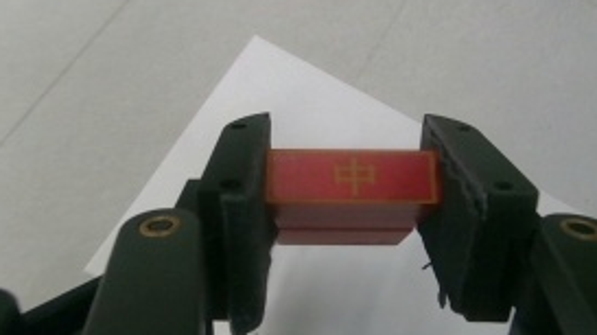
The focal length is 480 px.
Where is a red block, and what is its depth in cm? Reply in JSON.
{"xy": [348, 195], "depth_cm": 8.7}
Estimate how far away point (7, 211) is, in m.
0.153
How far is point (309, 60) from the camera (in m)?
0.182
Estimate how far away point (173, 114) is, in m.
0.169
